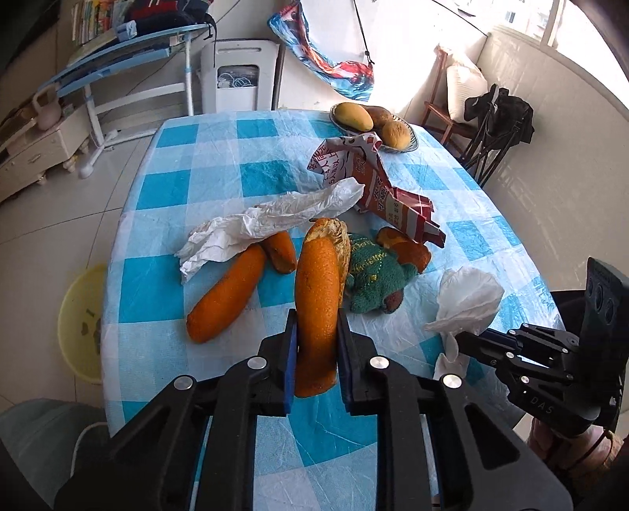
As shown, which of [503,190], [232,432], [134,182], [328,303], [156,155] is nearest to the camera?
[232,432]

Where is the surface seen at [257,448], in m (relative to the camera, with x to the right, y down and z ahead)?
(-0.033, 0.116, 0.109)

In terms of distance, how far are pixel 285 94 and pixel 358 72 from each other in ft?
1.27

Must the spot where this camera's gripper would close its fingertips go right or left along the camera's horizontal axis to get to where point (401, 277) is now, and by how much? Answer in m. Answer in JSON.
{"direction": "right", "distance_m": 0.067}

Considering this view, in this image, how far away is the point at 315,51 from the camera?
820mm

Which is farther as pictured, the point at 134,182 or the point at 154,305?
the point at 134,182

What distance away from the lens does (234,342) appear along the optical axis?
0.484 feet

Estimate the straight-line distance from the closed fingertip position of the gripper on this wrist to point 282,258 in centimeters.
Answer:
5.9

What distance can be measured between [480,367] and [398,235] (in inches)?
5.72

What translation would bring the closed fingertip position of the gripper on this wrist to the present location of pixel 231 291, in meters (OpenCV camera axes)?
(-0.052, -0.011, 0.020)

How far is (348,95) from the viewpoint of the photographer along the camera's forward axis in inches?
41.57

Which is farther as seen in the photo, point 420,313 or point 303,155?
point 303,155

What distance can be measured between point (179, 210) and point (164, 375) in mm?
145

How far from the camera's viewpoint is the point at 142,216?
7.33 inches

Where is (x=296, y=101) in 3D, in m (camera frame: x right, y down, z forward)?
(-0.087, -0.804, 1.090)

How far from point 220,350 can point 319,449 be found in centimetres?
9.1

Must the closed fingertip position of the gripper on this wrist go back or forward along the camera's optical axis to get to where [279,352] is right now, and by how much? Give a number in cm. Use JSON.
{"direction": "back", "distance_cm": 4.3}

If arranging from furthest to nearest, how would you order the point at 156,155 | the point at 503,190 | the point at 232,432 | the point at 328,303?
the point at 503,190
the point at 156,155
the point at 328,303
the point at 232,432

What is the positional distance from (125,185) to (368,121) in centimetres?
97.9

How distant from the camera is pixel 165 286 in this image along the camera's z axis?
15.7 centimetres

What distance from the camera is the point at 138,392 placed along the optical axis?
0.11 meters

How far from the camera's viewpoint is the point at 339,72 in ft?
3.04

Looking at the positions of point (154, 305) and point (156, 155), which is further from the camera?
point (156, 155)

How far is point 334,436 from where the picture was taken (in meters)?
0.12

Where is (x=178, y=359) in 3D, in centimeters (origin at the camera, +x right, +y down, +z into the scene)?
(-8.8, 6.8, 13.1)

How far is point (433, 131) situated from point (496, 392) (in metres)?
1.62

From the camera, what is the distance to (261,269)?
0.17 meters
